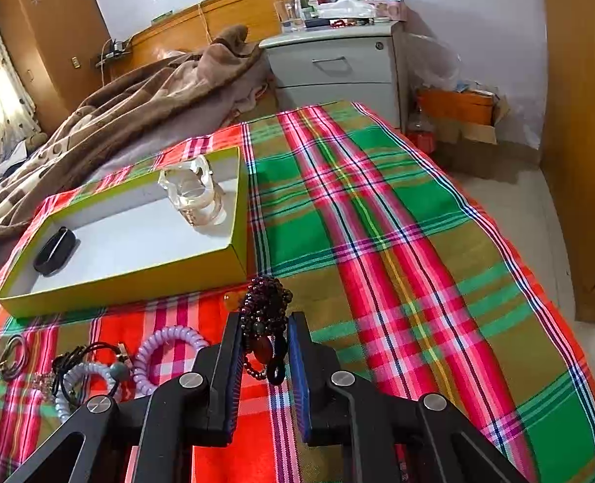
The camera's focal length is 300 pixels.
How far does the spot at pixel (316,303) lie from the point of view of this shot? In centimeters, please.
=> 17.5 cm.
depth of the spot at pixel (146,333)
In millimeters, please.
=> 177 mm.
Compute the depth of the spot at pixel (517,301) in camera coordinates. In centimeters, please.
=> 14.3 cm.
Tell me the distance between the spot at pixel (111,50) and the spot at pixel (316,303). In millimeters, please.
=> 2108 mm.
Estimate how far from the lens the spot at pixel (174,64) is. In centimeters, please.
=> 101.5 cm.
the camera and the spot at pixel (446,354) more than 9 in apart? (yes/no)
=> No.
